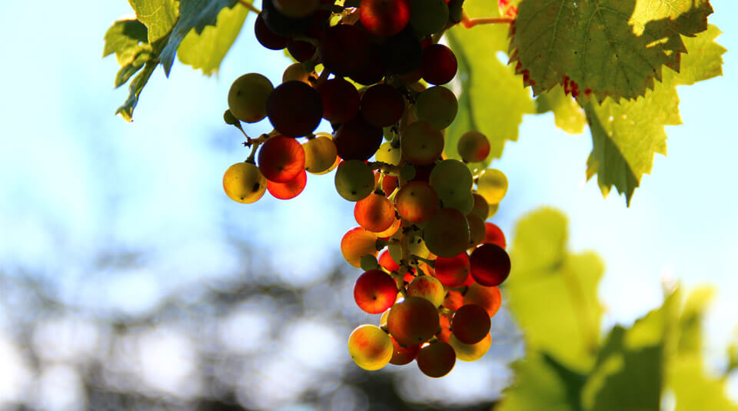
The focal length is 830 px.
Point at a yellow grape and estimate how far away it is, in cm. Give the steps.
Position in the image: (370, 347)
Opposite edges: (354, 329), (386, 364)
Span in the image = sqrt((386 - 354)^2 + (364 - 329)^2) = 47 px
True span ≈ 1.2 cm
Distance = focal length * true span / span in the image = 830 * 1.2 / 47 = 21.2 cm
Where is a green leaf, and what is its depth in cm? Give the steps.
Position in the image: (645, 120)
Opposite edges: (591, 177), (719, 31)
Span in the image = sqrt((719 - 591)^2 + (177 - 31)^2) = 194 px
True span ≈ 6.1 cm
Distance = focal length * true span / span in the image = 830 * 6.1 / 194 = 26.1 cm
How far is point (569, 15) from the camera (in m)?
0.22
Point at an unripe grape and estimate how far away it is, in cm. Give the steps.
Position in the image: (413, 321)
Opposite edges: (389, 330), (437, 312)
Span in the image = sqrt((437 - 389)^2 + (330 - 312)^2) = 51 px
True span ≈ 1.3 cm
Distance = focal length * true span / span in the image = 830 * 1.3 / 51 = 21.2 cm
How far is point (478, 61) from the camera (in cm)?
30.3
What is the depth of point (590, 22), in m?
0.22
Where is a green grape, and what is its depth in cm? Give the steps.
Position in the image: (250, 97)
Opposite edges: (242, 120), (257, 73)
Span in the image = sqrt((257 - 242)^2 + (120 - 73)^2) = 49 px
True span ≈ 1.2 cm
Distance = focal length * true span / span in the image = 830 * 1.2 / 49 = 20.3 cm
